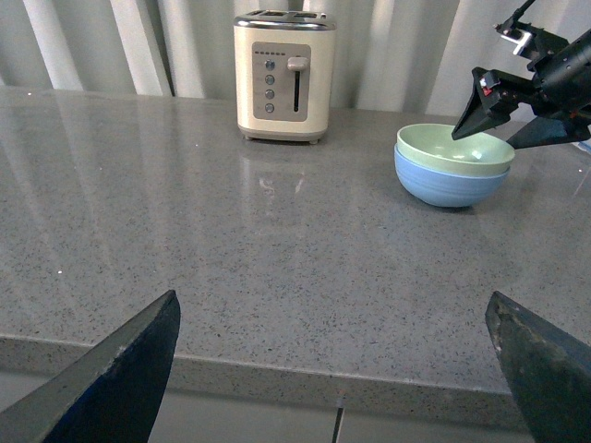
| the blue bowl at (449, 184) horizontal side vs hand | Right. |
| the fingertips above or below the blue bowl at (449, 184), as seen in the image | Below. |
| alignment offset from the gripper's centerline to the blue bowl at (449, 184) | Right 0.160m, down 0.091m. |
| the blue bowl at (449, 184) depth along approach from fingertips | 0.295m. |
